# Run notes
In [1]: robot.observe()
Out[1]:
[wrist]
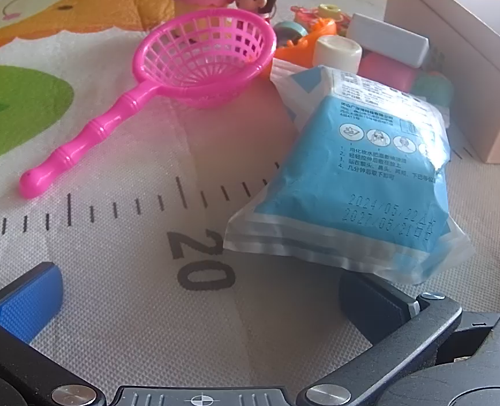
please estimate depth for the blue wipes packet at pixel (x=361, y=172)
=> 0.145 meters.
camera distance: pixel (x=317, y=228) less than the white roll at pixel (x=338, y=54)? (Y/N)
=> Y.
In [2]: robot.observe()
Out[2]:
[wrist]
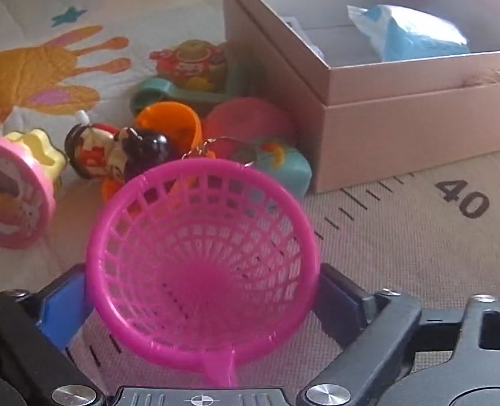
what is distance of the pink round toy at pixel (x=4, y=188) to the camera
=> 0.169 meters.
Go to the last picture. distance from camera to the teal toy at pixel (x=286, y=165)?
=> 0.190 meters.
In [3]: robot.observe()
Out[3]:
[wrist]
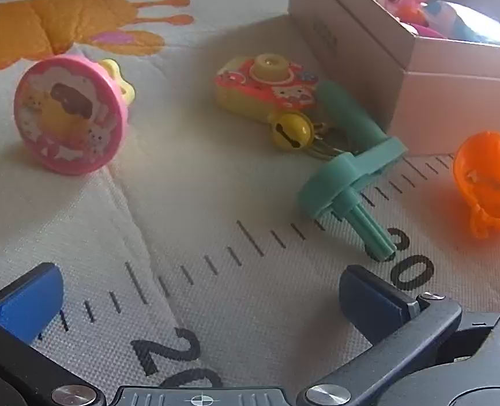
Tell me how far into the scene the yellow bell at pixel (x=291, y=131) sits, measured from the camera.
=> 0.203 meters.
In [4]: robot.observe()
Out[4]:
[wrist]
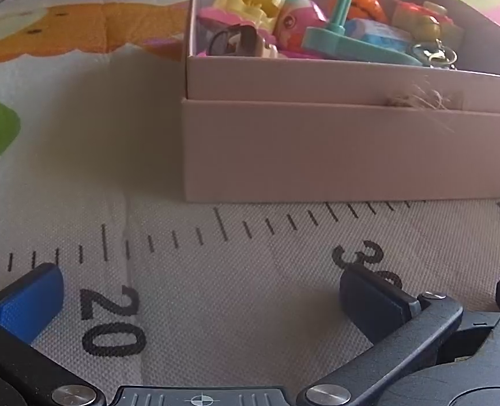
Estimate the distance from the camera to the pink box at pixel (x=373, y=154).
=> 0.162 meters.
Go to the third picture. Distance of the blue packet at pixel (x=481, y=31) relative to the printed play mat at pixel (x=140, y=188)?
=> 0.254 meters.
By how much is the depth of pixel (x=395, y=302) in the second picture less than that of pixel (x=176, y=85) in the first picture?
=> 0.115 meters.
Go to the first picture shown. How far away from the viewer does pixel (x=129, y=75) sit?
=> 0.261 meters.
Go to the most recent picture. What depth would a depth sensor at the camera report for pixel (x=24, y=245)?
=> 0.142 meters.
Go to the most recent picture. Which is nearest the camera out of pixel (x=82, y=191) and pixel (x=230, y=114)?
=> Pixel (x=230, y=114).
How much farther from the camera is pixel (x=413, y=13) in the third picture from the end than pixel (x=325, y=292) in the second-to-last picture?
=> 0.120 meters.
